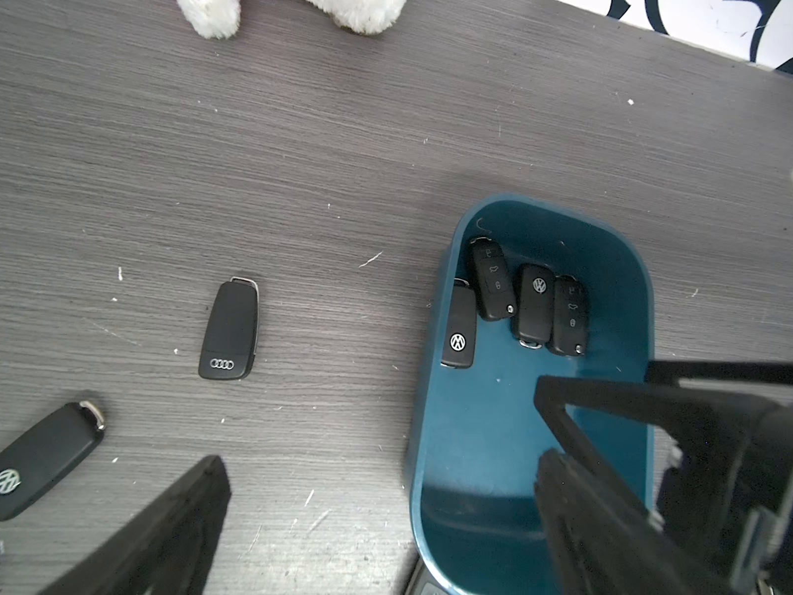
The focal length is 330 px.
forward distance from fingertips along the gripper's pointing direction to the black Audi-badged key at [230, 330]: 13.4 cm
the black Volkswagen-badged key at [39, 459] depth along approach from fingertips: 7.3 cm
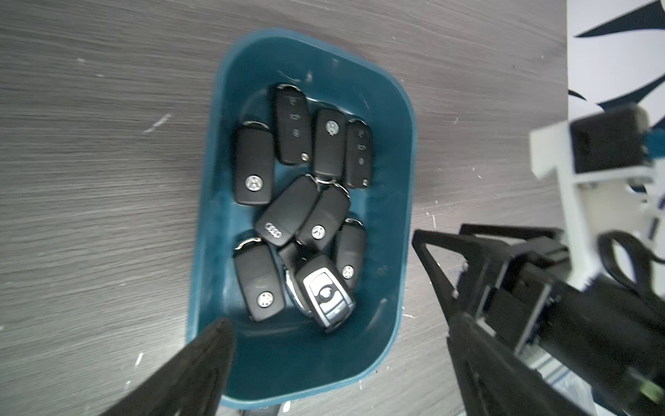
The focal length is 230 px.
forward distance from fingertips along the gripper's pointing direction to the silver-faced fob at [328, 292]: 9.0 cm
